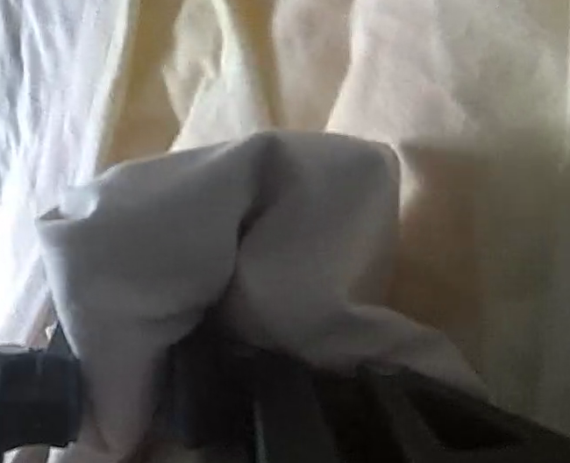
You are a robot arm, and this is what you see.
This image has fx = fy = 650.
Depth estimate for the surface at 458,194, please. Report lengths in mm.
114 mm.
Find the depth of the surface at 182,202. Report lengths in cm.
9.4 cm.
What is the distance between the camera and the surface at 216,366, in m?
0.097 m.
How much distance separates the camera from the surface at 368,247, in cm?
10.0 cm.
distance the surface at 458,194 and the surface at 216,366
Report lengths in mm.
52 mm.
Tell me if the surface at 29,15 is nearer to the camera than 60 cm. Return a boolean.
True
